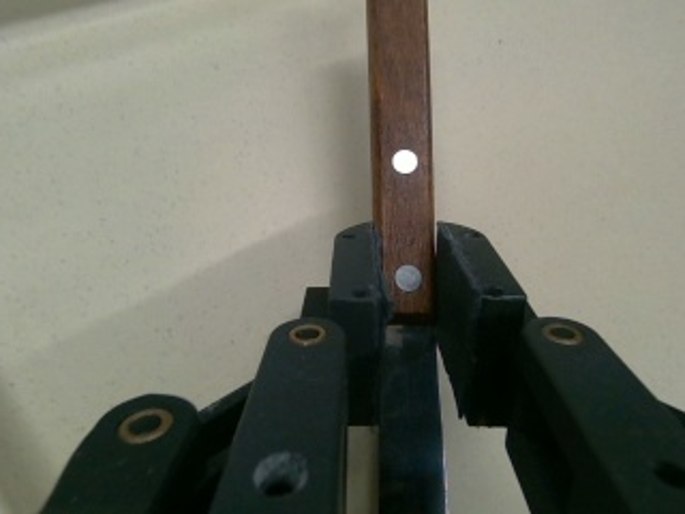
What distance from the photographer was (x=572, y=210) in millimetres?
157

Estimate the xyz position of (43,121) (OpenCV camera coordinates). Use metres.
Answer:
(-0.073, -0.033, 0.115)

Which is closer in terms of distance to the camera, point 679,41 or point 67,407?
point 67,407

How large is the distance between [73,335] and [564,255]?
0.140 metres

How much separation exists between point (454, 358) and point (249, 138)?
0.268 ft

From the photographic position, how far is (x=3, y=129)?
0.112 metres

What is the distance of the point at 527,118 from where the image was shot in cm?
16.4

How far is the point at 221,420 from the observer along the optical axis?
68 mm

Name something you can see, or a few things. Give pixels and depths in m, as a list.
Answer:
- brown wooden handle [401,129]: 0.099 m

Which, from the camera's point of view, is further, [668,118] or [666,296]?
[668,118]

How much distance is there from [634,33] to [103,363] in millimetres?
241

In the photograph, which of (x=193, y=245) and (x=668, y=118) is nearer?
(x=193, y=245)

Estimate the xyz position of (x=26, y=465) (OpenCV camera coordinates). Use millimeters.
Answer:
(-62, 41, 93)

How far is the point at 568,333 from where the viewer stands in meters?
0.074

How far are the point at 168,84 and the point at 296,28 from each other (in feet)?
0.149

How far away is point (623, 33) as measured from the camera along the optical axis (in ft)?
0.653

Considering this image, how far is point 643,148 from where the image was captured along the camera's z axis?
0.177 metres

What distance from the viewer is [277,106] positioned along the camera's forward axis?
5.31 inches
